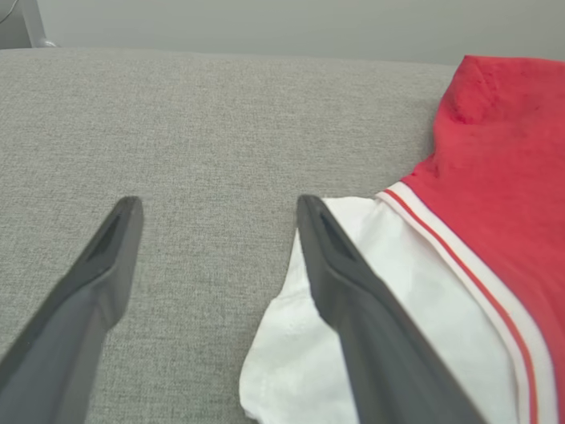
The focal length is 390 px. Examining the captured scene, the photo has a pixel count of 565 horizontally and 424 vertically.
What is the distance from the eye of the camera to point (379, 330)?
0.237 ft

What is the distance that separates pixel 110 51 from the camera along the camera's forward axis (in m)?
0.358

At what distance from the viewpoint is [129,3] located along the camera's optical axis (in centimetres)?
53.5

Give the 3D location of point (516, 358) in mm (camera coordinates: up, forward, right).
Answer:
(-58, 178, 92)

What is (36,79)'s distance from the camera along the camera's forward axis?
297mm

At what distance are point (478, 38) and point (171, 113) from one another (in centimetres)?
55.6

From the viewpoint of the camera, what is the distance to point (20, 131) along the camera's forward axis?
24.7 cm

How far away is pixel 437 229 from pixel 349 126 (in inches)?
4.49

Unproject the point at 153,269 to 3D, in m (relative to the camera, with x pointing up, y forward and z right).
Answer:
(-0.030, 0.194, -0.065)

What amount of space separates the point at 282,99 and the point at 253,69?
0.061 metres

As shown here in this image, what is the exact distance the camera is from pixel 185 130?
26.8 cm

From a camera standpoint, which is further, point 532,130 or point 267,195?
point 532,130

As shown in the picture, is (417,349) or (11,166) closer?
(417,349)

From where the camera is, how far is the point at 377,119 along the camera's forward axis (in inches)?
12.26

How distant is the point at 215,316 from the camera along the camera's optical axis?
0.185 metres

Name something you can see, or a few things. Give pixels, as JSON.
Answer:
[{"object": "sleeve", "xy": [411, 308]}]

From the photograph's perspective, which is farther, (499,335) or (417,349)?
(499,335)

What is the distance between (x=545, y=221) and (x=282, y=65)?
241mm
